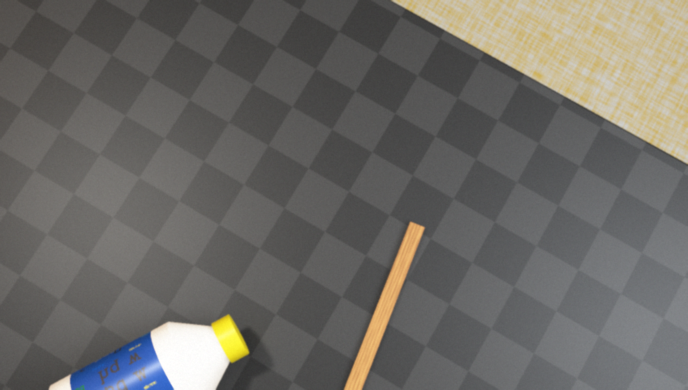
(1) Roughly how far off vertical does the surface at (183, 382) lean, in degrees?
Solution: ~65 deg
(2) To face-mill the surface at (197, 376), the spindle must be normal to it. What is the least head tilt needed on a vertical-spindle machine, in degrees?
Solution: ~44 deg
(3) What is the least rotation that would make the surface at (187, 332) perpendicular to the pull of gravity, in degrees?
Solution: ~53 deg
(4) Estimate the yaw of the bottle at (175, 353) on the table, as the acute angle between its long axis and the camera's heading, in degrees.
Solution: ~57 deg
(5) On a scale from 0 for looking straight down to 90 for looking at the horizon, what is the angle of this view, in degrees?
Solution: ~11 deg
